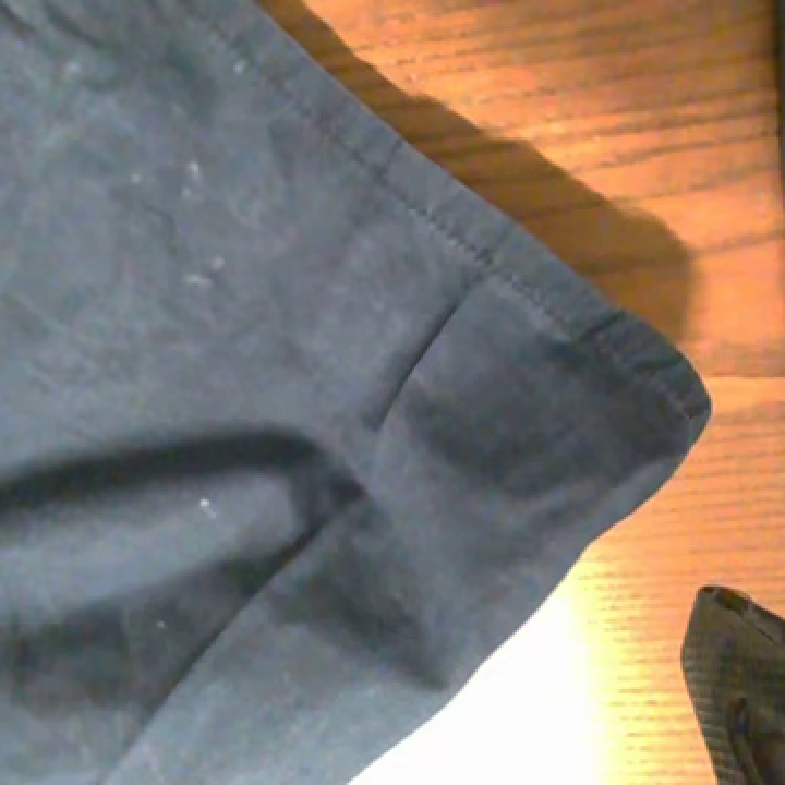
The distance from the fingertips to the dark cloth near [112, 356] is 14 centimeters.
